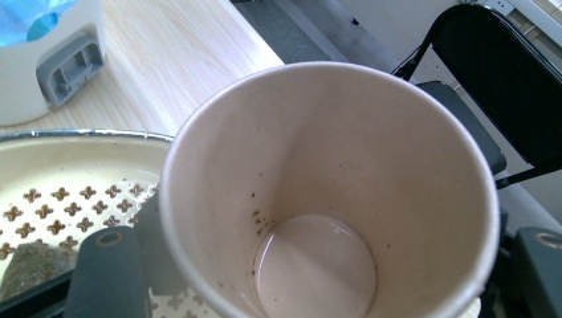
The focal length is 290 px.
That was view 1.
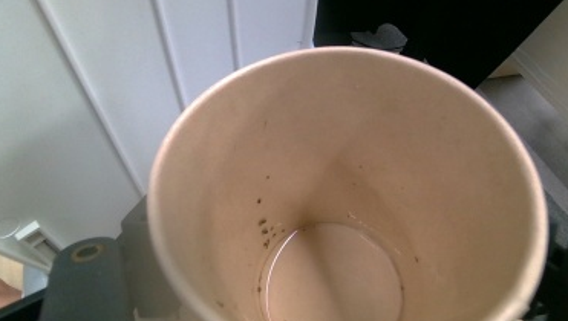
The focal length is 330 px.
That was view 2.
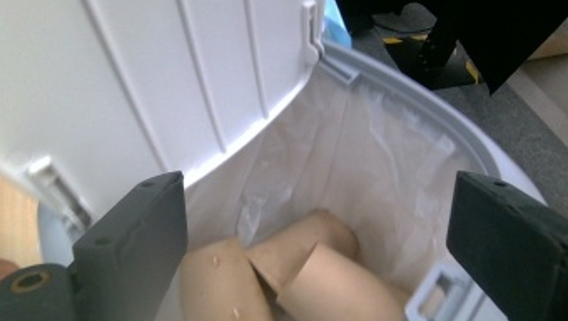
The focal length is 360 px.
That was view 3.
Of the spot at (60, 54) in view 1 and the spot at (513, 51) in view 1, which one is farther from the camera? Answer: spot at (513, 51) in view 1
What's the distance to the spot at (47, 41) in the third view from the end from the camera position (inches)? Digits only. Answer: 9.0
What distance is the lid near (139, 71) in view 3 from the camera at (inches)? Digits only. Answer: 5.4
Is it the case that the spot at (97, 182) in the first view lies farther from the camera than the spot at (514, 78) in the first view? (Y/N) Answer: N
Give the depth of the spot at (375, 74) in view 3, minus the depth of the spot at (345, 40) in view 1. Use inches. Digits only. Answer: -61.6
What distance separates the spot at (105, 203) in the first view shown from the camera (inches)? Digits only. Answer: 6.4
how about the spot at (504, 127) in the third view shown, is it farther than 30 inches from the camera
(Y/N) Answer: Y
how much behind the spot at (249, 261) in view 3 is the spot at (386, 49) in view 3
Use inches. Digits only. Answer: 53.2
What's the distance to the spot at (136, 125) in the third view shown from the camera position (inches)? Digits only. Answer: 5.7
